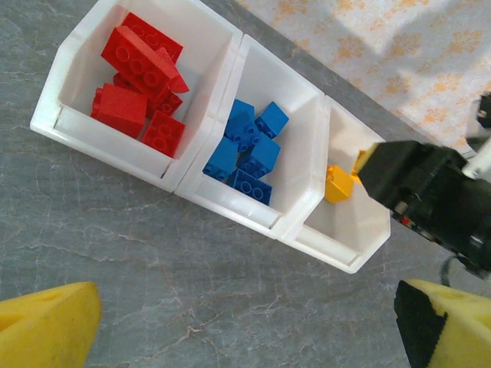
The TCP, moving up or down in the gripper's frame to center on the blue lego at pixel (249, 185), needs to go 7.1 cm down.
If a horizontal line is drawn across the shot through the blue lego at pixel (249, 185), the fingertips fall below it.
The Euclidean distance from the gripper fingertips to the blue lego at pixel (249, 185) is 23.4 cm.
